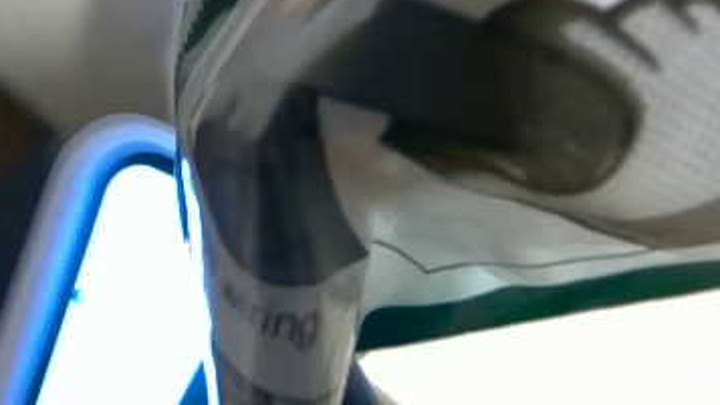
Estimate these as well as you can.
depth from camera for the spot at pixel (142, 341)
Report lengths in cm. Roughly is fine.
16 centimeters
distance camera the spot at pixel (164, 35)
Report lengths in cm. Roughly is fine.
19 centimeters
dist the spot at pixel (142, 341) to the spot at pixel (126, 232)? Report lengths in cm. Roughly is fine.
3 centimeters
How far away from the viewer does the spot at pixel (81, 262) sit? Report lengths in cm. Roughly is fine.
15 centimeters
Need depth of the spot at pixel (109, 19) from the camera. Report lengths in cm. Roughly is fine.
19 centimeters
camera to the spot at pixel (132, 337) longer than camera to the spot at pixel (45, 87)?
no
Give the depth of the spot at pixel (126, 232) relative to the camera. Report lengths in cm. Roughly is fine.
16 centimeters
